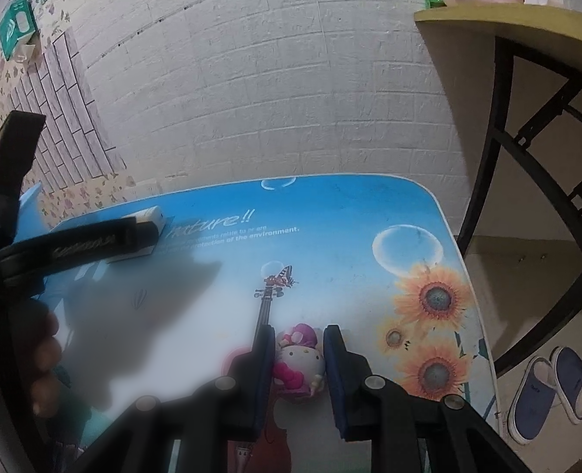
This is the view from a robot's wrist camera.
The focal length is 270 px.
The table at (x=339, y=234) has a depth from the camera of 18.7 centimeters.
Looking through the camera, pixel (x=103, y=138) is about 69.5 centimeters away.
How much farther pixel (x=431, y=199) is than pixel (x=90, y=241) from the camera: 8.8 centimeters.
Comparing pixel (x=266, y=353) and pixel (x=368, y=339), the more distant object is pixel (x=368, y=339).
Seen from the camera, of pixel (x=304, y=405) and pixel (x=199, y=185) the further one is pixel (x=199, y=185).
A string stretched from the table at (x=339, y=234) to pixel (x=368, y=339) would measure 8.3 centimeters.
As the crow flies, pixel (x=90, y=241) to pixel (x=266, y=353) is 11.0 centimeters.
